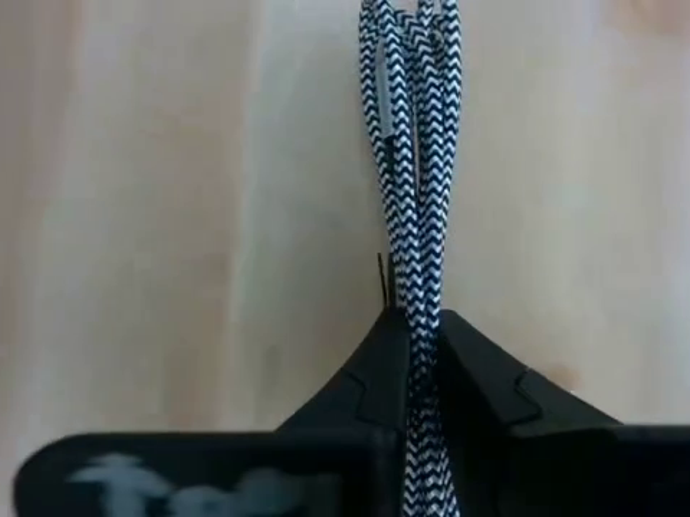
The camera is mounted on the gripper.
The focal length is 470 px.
- Distance between pixel (513, 25) and pixel (236, 88) please
Answer in centimeters.
- 7.4 cm
- So how far away from us is pixel (45, 230) in this picture? Answer in centimeters.
- 11.4 cm
- Pixel (513, 25) — depth? Answer in centimeters.
- 12.0 cm
- Can you estimate how far pixel (623, 341) is from pixel (542, 164)? Answer in centimeters.
- 5.0 cm
